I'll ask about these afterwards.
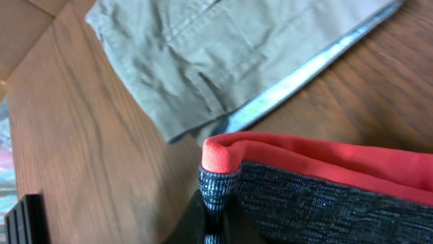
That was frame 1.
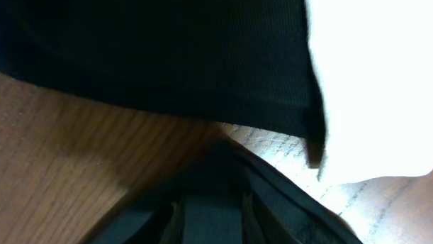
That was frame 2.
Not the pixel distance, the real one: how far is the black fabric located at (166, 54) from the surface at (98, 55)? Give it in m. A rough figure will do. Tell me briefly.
Roughly 0.02 m.
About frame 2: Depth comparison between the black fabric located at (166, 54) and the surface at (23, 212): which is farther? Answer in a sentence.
The surface at (23, 212), it's more distant.
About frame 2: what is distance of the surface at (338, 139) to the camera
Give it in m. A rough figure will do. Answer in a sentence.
It's about 0.08 m away.
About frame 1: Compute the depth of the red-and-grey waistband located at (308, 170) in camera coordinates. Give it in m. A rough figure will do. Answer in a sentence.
That's 0.10 m.
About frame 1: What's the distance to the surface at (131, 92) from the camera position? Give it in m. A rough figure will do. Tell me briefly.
About 0.23 m from the camera.
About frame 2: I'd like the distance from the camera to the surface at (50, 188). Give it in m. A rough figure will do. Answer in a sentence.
It's 0.10 m away.
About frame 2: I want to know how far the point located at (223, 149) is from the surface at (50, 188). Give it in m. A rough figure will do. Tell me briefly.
Close to 0.08 m.
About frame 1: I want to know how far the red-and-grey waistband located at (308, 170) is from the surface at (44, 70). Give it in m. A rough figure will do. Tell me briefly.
Approximately 0.52 m.
